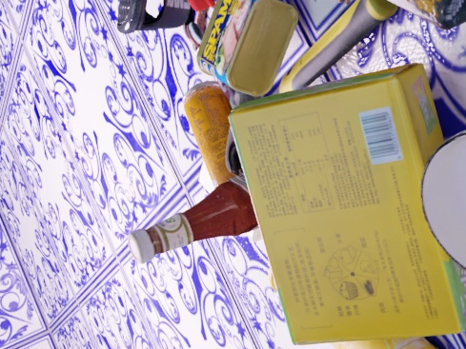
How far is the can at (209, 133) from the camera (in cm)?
102.1
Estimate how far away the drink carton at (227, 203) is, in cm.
106.0
